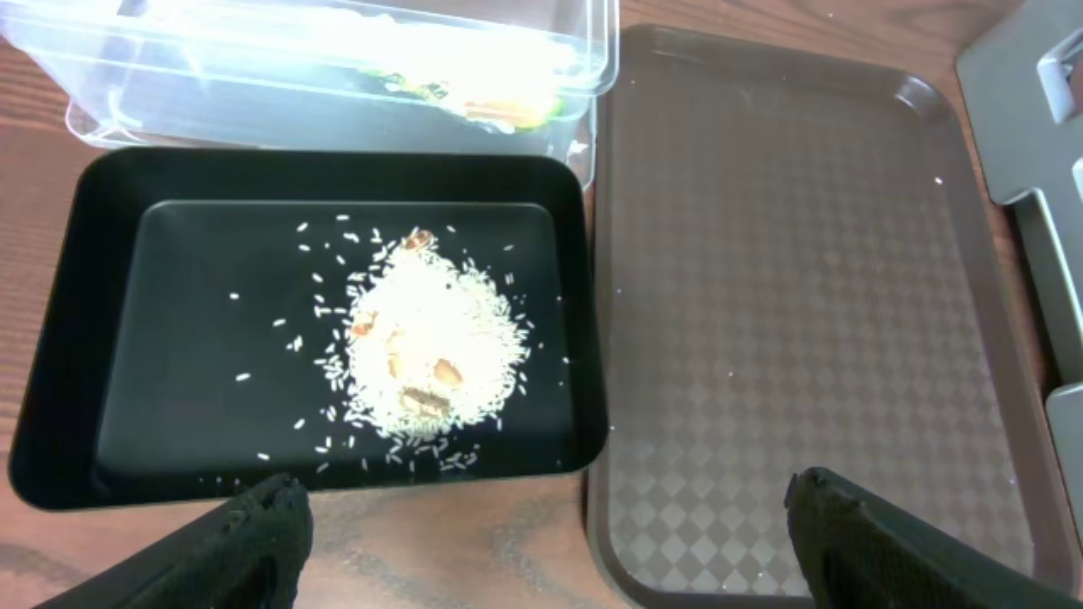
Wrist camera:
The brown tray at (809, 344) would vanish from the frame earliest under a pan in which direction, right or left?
left
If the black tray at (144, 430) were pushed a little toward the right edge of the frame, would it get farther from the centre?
no
